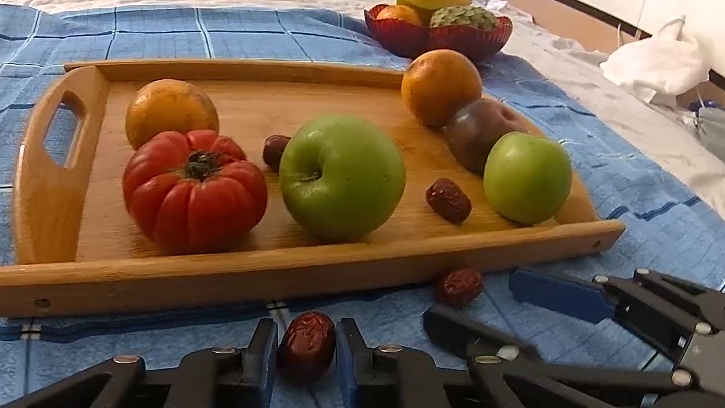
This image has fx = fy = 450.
Operator: Does the tomato fit in 2.5 cm of space side to side?
A. Yes
B. No
Robot: B
Operator: Work out how far the tray @ [123, 274] is from the tomato @ [192, 191].
A. 8 cm
B. 3 cm
C. 4 cm
Robot: C
Operator: Need the farther of the tray and the red bowl from the camera.
A. the tray
B. the red bowl
Robot: B
